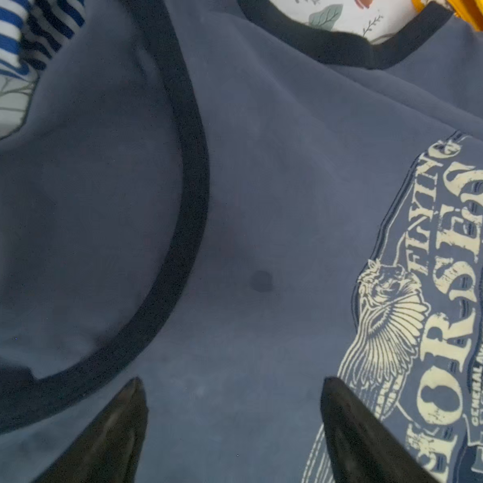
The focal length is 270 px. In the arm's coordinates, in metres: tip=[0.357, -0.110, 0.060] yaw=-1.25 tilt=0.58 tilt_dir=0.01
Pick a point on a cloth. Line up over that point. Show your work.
Cloth: pixel (419, 257)
Going straight down, the gripper lands at: (217, 347)
Error right in the picture ≈ 0.132 m
Error up in the picture ≈ 0.047 m
Picture right, in the arm's axes = (cos(yaw), sin(yaw)) = (cos(-1.25), sin(-1.25)) = (0.315, -0.949)
Picture up, in the arm's axes = (-sin(yaw), cos(yaw)) = (0.949, 0.315)
Move = error right × picture right + error up × picture up = 0.132 × (0.315, -0.949) + 0.047 × (0.949, 0.315) = (0.086, -0.110) m
New position = tip + move = (0.357, -0.110) + (0.086, -0.110) = (0.443, -0.220) m
Distance to move = √(0.086² + (-0.110)²) = 0.140 m
Lined up before moving (within 0.02 m)? 0.140 ≥ 0.02, so no
